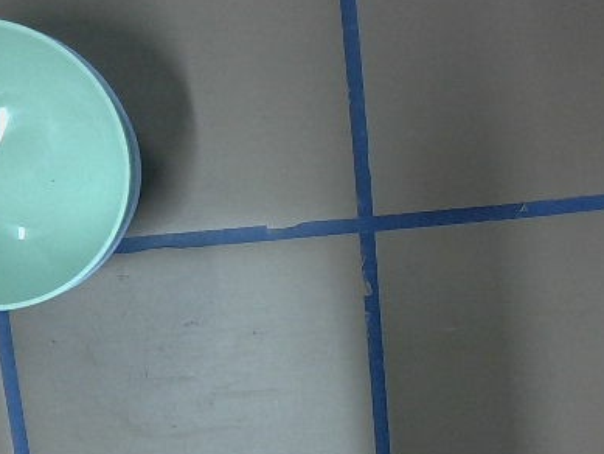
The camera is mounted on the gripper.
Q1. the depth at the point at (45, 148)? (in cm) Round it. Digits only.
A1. 46

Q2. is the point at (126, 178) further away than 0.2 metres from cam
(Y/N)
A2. Y.

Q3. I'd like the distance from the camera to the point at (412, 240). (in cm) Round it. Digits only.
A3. 47

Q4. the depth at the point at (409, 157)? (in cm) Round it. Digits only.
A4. 46

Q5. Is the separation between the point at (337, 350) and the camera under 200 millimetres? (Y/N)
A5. N.

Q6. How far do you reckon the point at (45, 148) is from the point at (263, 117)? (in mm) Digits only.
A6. 135

